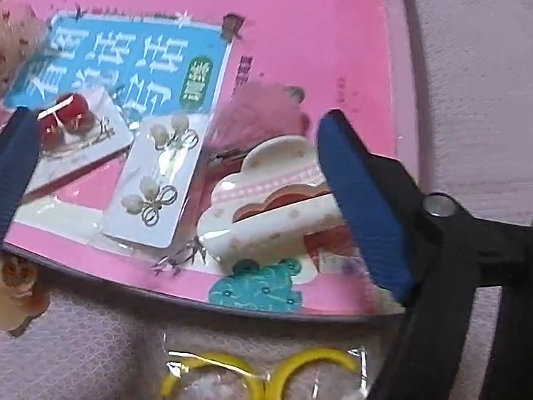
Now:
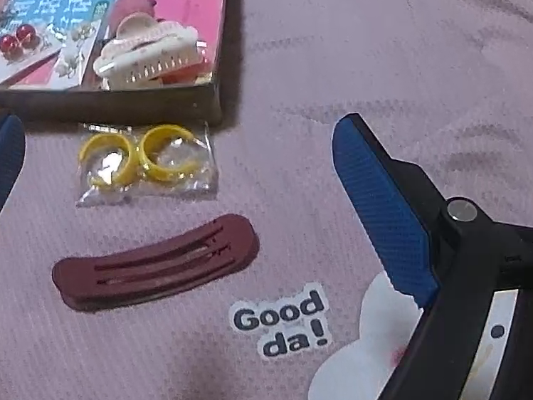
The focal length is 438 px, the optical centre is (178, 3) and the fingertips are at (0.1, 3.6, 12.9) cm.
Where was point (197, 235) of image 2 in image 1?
out of view
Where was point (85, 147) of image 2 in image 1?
[175, 373]
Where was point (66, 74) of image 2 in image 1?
[141, 214]
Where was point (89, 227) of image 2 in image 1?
out of view
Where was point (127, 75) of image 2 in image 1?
[259, 256]
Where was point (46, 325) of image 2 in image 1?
out of view
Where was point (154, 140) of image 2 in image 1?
[293, 371]
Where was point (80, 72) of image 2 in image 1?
[169, 222]
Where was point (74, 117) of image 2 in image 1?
[158, 309]
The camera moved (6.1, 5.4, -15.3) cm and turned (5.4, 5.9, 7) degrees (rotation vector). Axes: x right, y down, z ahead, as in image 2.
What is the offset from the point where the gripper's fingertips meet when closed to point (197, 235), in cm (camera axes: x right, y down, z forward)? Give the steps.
In image 1: out of view, so can't triangulate
Depth by eye ≈ 20.7 cm
Right of the camera ≈ 1.0 cm
Down from the camera ≈ 12.2 cm
From the fingertips = (right, down, depth) - fingertips = (1.0, 12.2, 20.7) - (0.1, 3.6, 12.9) = (0.9, 8.6, 7.8) cm
Between the fingers? no
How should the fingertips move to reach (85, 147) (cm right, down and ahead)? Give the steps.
In image 1: (175, 373)
Lens distortion: too large to triangulate
Depth by eye ≈ 25.5 cm
Right of the camera ≈ -5.7 cm
Down from the camera ≈ 8.9 cm
From the fingertips = (right, down, depth) - fingertips = (-5.7, 8.9, 25.5) - (0.1, 3.6, 12.9) = (-5.8, 5.3, 12.6) cm
Between the fingers? no
